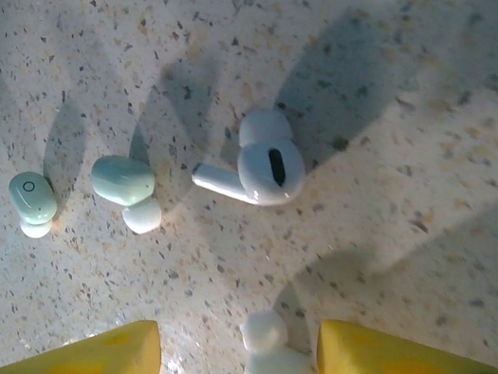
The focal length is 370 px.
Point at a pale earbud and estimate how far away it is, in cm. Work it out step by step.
Location: (34, 201)
Opposite edges: (24, 173), (45, 234)
Span in the image = √((45 - 24)² + (234 - 173)²) = 65 px
True span ≈ 2.7 cm
Distance from the camera = focal length × true span / span in the image = 370 × 2.7 / 65 = 15.4 cm
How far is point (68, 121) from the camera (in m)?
0.14
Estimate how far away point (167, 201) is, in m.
0.12
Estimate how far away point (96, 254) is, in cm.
14.7
